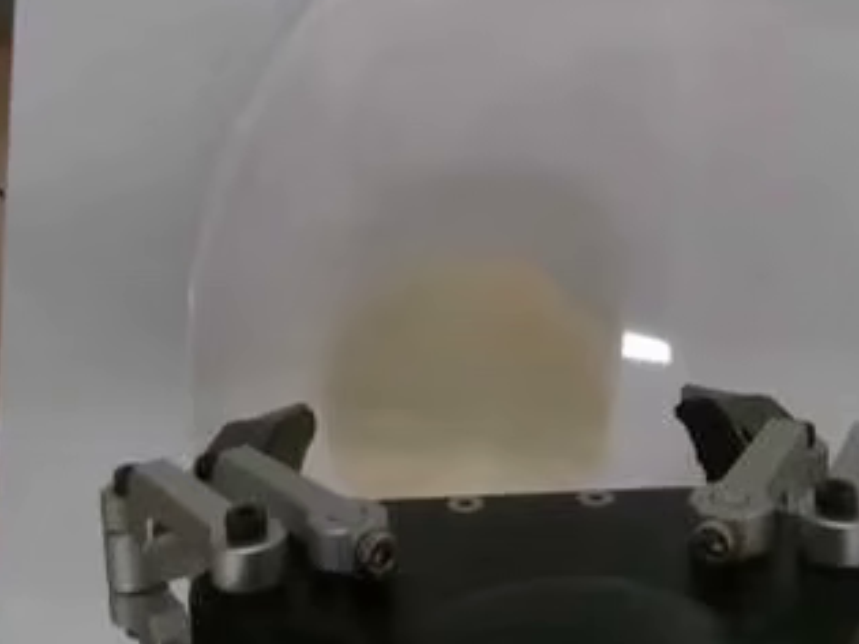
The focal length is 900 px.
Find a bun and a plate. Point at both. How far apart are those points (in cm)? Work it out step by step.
Bun: pixel (473, 345), depth: about 26.1 cm
Plate: pixel (800, 99), depth: about 26.1 cm
Difference across the image: about 11.9 cm
Depth difference = 26.1 - 26.1 = 0.0 cm
Straight-line distance = sqrt(difference across the image^2 + depth difference^2) = sqrt(11.9^2 + 0.0^2) = 11.9 cm
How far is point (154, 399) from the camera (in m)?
0.259
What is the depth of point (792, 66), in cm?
25.9
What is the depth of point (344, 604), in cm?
13.8
